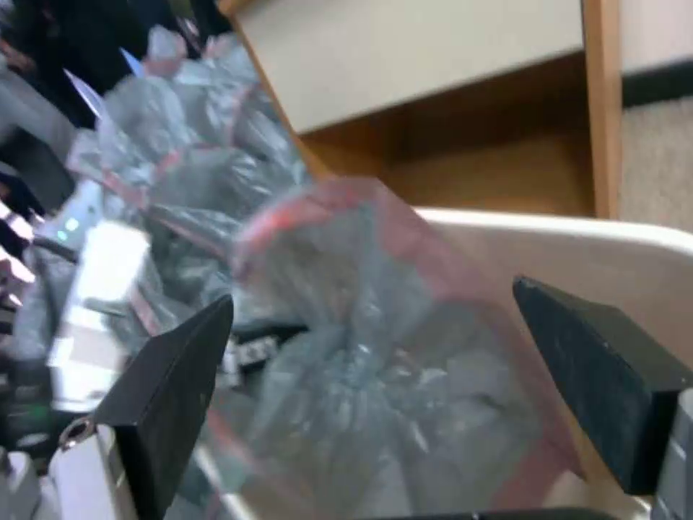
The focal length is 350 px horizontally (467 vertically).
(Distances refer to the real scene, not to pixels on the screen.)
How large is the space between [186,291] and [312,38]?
0.475 metres

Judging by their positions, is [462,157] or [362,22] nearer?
[362,22]

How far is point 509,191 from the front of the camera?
559 millimetres

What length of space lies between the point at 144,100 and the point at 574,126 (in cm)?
84.9

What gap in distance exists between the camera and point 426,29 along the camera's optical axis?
0.373 meters

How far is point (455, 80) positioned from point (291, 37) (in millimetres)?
206

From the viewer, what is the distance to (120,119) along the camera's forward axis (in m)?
0.706

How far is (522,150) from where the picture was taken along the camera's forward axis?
59.1cm

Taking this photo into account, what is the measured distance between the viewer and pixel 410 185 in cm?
68.9

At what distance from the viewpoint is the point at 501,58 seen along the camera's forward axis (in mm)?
364

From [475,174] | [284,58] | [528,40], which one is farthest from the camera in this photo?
[475,174]

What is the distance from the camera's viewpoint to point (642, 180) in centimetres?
54.7

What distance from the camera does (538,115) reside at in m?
0.613

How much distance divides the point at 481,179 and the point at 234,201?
0.465m

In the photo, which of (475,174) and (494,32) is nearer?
(494,32)

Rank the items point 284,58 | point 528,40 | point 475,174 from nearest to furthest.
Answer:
point 528,40 → point 284,58 → point 475,174

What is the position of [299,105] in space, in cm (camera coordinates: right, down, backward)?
(-7.0, -17.0, -51.0)

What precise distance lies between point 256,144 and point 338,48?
0.340m

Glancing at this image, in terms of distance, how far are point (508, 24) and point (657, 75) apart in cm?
46.3

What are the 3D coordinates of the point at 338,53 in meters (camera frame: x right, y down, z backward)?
(-0.011, -0.192, -0.431)

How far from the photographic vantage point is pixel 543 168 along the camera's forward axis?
21.59 inches

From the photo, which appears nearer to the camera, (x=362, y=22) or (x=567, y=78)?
(x=362, y=22)

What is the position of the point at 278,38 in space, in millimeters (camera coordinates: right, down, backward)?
(-89, -215, -451)
